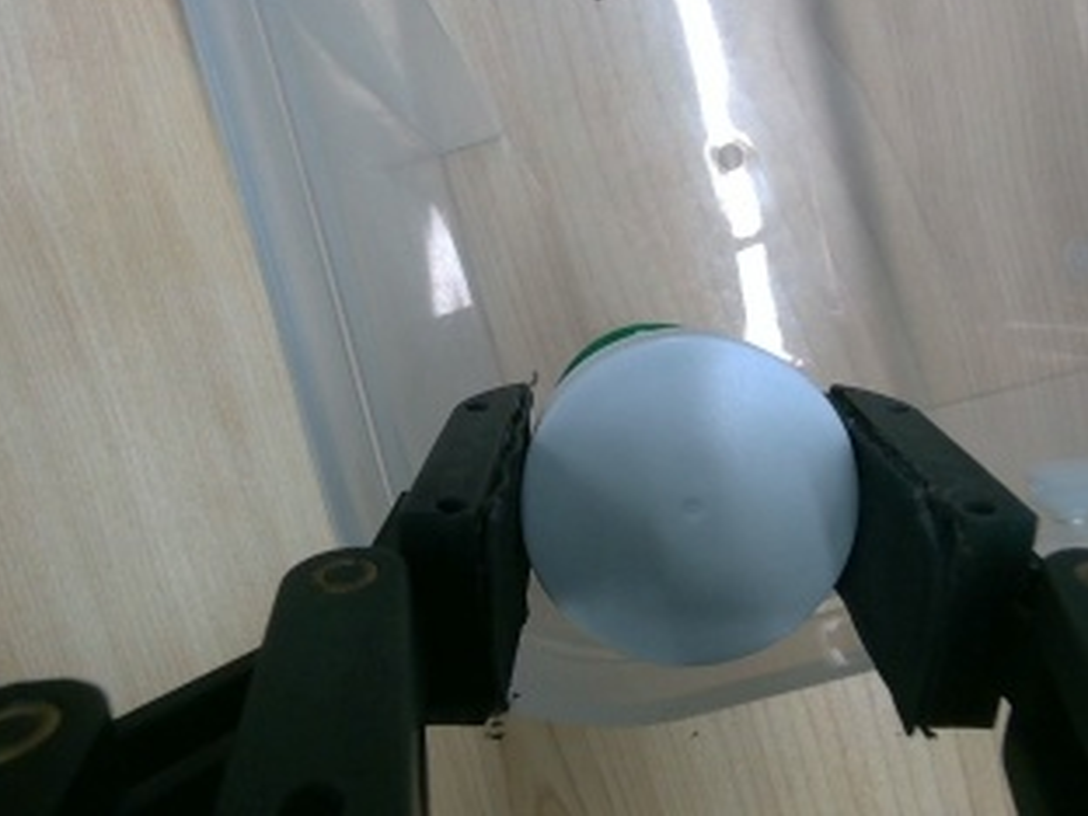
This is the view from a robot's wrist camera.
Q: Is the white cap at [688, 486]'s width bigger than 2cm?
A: yes
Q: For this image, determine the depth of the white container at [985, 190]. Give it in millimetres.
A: 184mm
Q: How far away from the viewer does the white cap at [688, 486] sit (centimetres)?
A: 8.2cm
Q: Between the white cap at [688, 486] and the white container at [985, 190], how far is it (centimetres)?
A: 14.5cm
